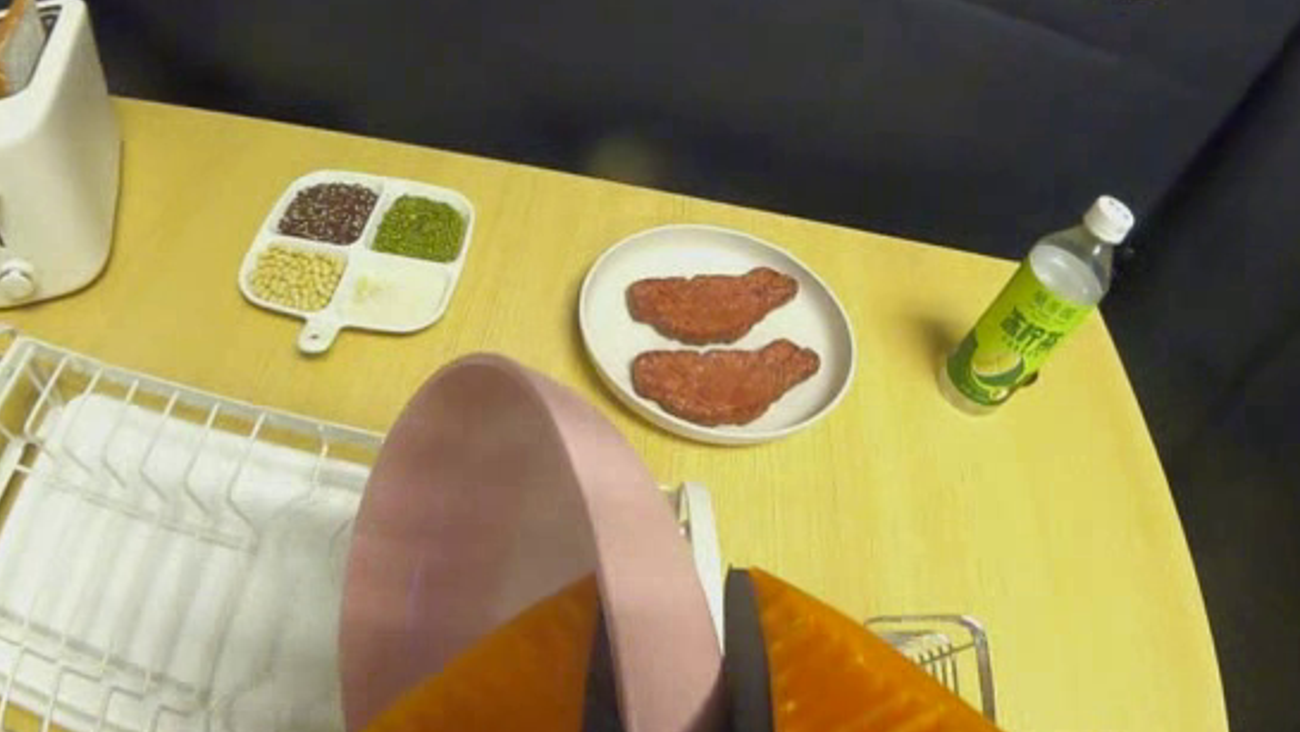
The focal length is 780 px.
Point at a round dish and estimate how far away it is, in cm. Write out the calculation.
Pixel: (688, 249)
Endpoints: (583, 335), (852, 335)
Span in the image = 852 − 583 = 269 px
Physical span ≈ 19.5 cm
Depth = focal length × physical span / span in the image = 780 × 19.5 / 269 = 56.5 cm
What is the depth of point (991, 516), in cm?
48.8
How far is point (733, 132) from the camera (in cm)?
74.2
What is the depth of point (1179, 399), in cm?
88.2
